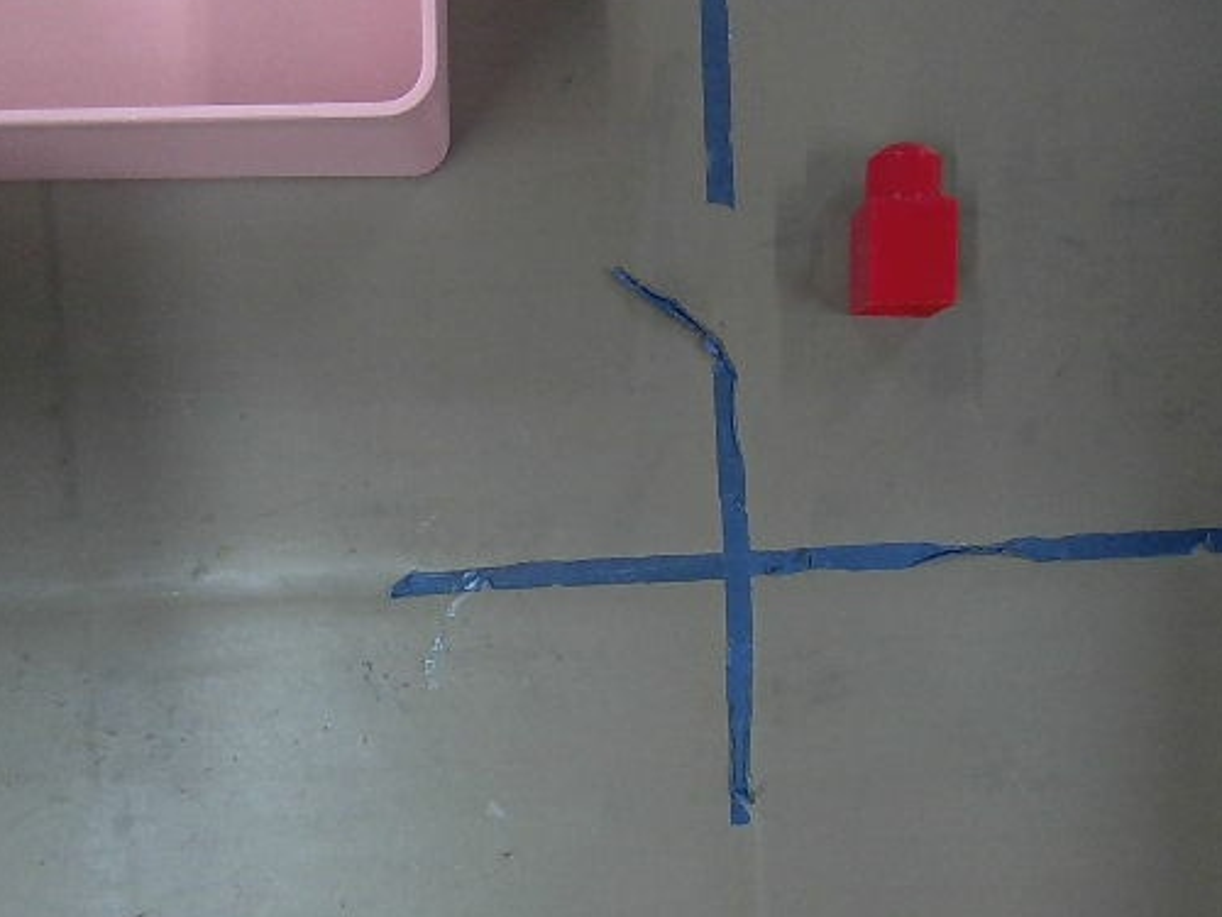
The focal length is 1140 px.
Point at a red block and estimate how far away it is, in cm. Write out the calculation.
Position in the image: (905, 223)
Edges: (905, 145), (905, 314)
Apparent span = 314 − 145 = 169 px
Actual span ≈ 5.9 cm
Distance = focal length × actual span ÷ apparent span = 1140 × 5.9 ÷ 169 = 39.8 cm
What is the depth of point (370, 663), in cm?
44.2
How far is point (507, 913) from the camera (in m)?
0.450
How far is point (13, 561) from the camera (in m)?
0.440
